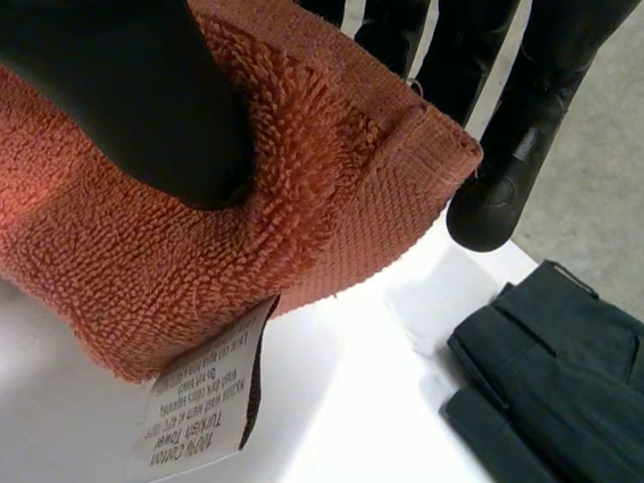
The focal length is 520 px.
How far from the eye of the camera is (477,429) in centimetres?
30.4

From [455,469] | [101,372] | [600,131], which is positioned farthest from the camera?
[600,131]

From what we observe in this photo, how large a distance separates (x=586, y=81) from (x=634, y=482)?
47.2 cm

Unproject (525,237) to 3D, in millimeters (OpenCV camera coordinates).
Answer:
(268, -5, 687)

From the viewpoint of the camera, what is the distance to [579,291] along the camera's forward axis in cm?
44.4

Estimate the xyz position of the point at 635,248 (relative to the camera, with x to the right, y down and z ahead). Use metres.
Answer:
(0.390, 0.008, 0.645)

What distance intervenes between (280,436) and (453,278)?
0.28 m

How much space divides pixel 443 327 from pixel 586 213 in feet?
1.20

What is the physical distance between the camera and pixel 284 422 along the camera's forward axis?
241 mm

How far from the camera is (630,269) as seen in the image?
0.66m

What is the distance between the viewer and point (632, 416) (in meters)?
0.30

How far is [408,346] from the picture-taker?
13.69 inches

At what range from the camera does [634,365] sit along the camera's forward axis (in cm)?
36.1

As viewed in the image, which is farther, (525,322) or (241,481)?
(525,322)

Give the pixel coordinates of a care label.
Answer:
(202, 406)

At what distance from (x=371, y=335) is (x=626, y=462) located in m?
0.16

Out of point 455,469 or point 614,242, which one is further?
point 614,242

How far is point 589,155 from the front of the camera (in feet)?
2.06
